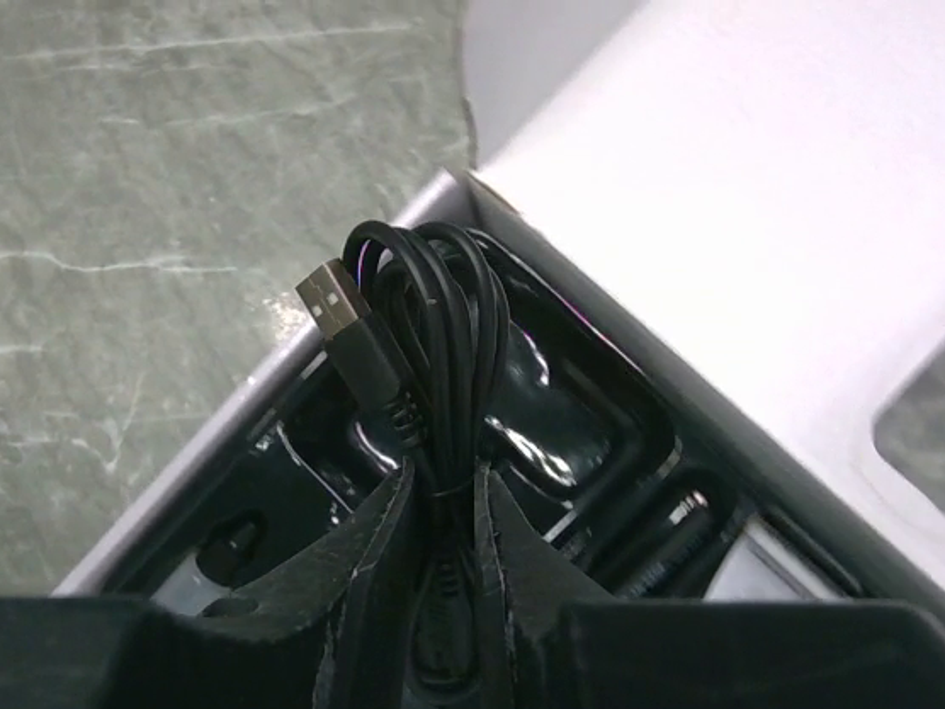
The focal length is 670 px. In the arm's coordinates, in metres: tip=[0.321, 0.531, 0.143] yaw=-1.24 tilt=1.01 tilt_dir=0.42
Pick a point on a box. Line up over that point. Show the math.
Box: pixel (755, 186)
Where the gripper would land: (444, 487)
Offset right in the image ~ 0.086 m
Offset up in the image ~ 0.093 m
Image right, in the arm's axes = (cos(yaw), sin(yaw)) = (cos(-1.24), sin(-1.24)) = (0.325, -0.946)
Image up, in the arm's axes = (-sin(yaw), cos(yaw)) = (0.946, 0.325)
Move = offset right * image right + offset up * image up = 0.086 * (0.325, -0.946) + 0.093 * (0.946, 0.325) = (0.116, -0.051) m
New position = tip + move = (0.321, 0.531) + (0.116, -0.051) = (0.437, 0.480) m
Distance to move = sqrt(0.116**2 + (-0.051)**2) = 0.127 m
Lined up already (within 0.02 m)? 0.127 >= 0.02, so no
